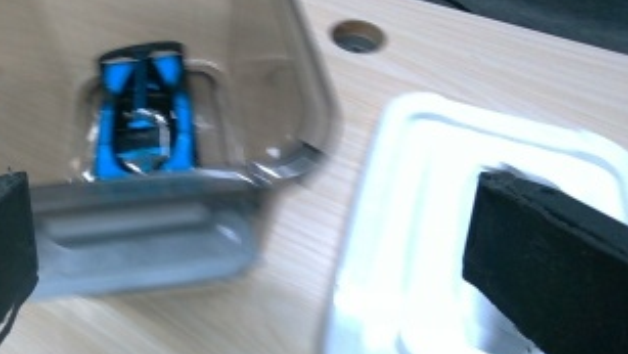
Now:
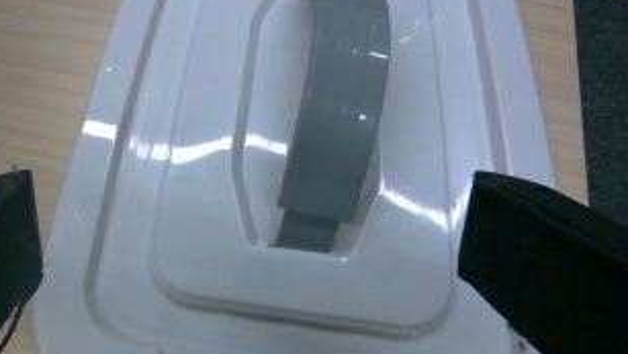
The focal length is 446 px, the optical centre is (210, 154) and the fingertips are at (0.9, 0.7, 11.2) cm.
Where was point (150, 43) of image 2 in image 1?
[390, 189]
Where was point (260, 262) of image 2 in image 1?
out of view
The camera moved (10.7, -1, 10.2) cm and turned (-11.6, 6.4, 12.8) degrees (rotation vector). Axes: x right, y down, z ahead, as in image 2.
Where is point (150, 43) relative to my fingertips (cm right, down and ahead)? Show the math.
In image 1: (390, 189)
Lens distortion: small
Corrected for the turn = (390, 189) rotated by (11.6, -6.4, -12.8) degrees = (330, 65)
Shift in x = 330 - 150 = 180 px
Pixels from centre = 330 - 210 = 120 px
Depth = (focal length · move right - pixels from centre · move ahead) / shift = (446 · 10.7 - 120 · 10.2) / 180 = (4772.2 - 1224) / 180 = 3548.2 / 180 = 19.7 cm
Right of the camera = (x - centre x) · depth / focal length = (150 - 210) · 19.7 / 446 = -2.7 cm
Down from the camera = (y - centre y) · depth / focal length = (43 - 154) · 19.7 / 446 = -4.9 cm
From the fingertips = (right, down, depth) - fingertips = (-2.7, -4.9, 19.7) - (0.9, 0.7, 11.2) = (-3.6, -5.6, 8.5) cm
Would closing now pinch that exact spot? no
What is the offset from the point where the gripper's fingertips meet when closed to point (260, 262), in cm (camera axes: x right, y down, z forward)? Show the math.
In image 1: out of view, so can't triangulate
Depth ≈ 15.6 cm
Right of the camera = (x - centre x) · depth / focal length = (260 - 210) · 15.6 / 446 = 1.7 cm
Down from the camera = (y - centre y) · depth / focal length = (262 - 154) · 15.6 / 446 = 3.8 cm
From the fingertips = (right, down, depth) - fingertips = (1.7, 3.8, 15.6) - (0.9, 0.7, 11.2) = (0.8, 3.1, 4.4) cm
Would closing now pinch that exact spot? no
